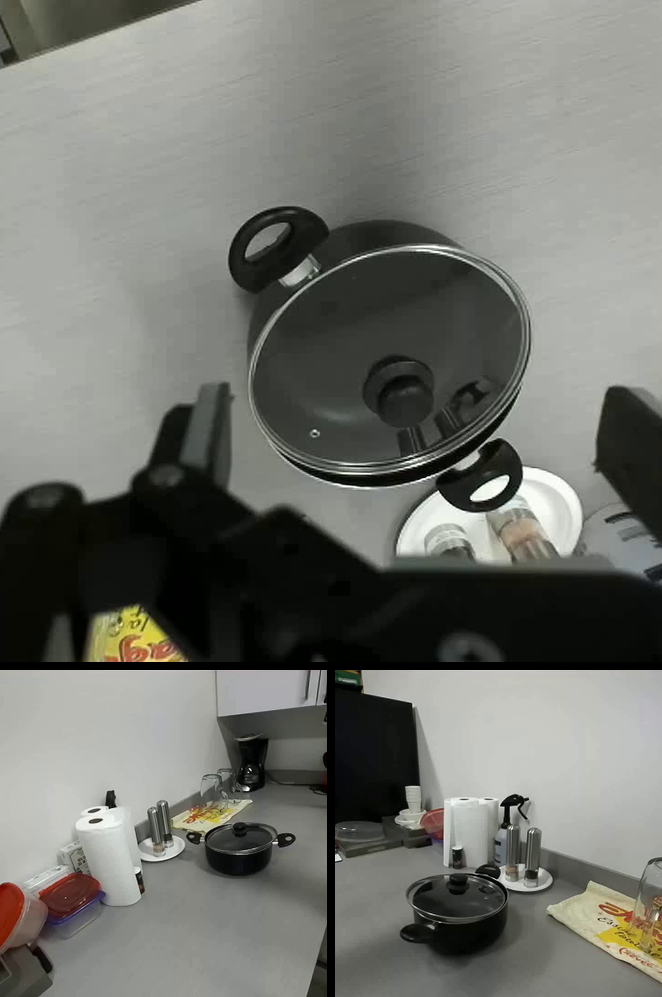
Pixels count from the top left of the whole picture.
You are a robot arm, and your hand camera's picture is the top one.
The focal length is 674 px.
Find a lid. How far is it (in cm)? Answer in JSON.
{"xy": [331, 355], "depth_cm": 57.5}
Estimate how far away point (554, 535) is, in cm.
84.0
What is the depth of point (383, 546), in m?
0.834
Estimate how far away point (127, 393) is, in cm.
69.3
